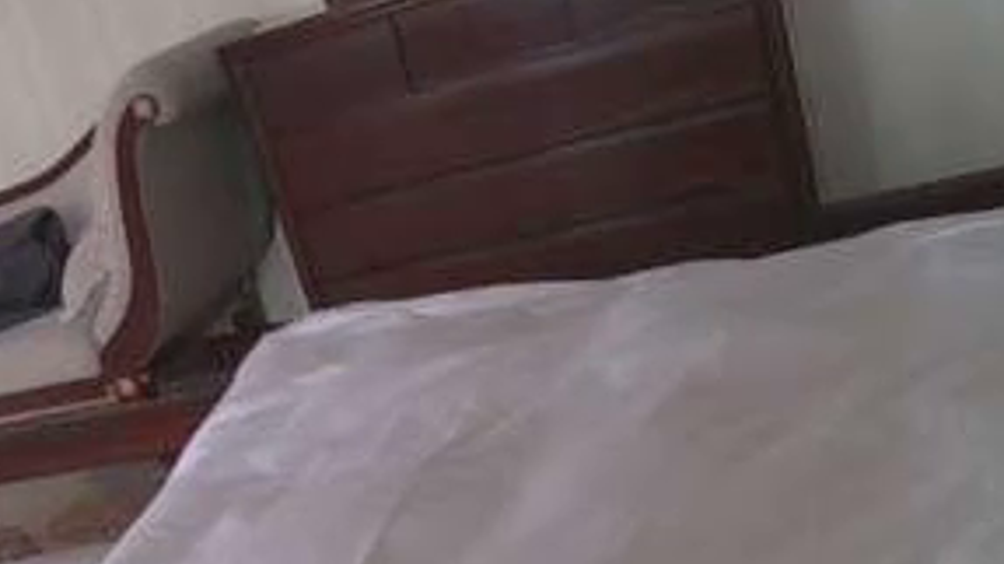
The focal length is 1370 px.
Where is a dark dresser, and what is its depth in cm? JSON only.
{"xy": [554, 103], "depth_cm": 286.3}
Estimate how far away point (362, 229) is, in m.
3.110
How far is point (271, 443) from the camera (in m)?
1.334
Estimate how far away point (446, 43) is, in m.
2.876
